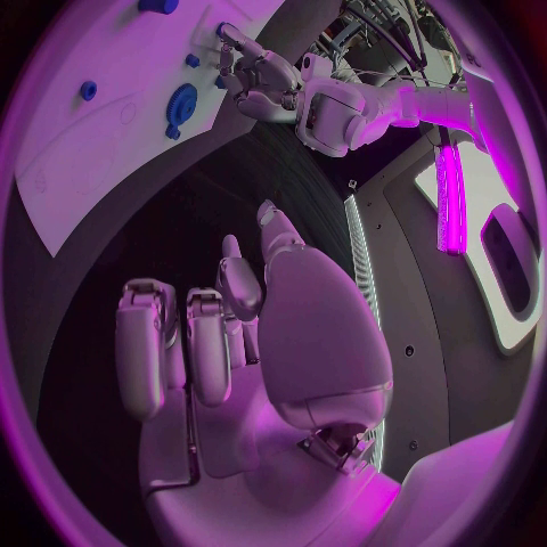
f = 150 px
Based on this photo, what's the distance between pixel (382, 185) and pixel (292, 215) in metres? Round it. Just the number.
Answer:
2.0
As seen in the photo, which lies farther from the camera: pixel (382, 185) or pixel (398, 271)?
Answer:
pixel (382, 185)
Find which of pixel (189, 140) and pixel (315, 180) lies farther from the camera.
Answer:
pixel (315, 180)
What's the distance to pixel (335, 235) from the camera position in metres? Round it. Just the number.
Answer:
1.6
How far is pixel (315, 180) located from pixel (385, 146) in metres? Round it. Just the number.
Answer:
1.6
Tell me the distance from the camera to pixel (385, 146). Answer in metres. Round it. Just the number.
Answer:
1.8
How far into the scene is pixel (292, 215), counting from the camera in metres? Round it. Just the number.
Answer:
1.1
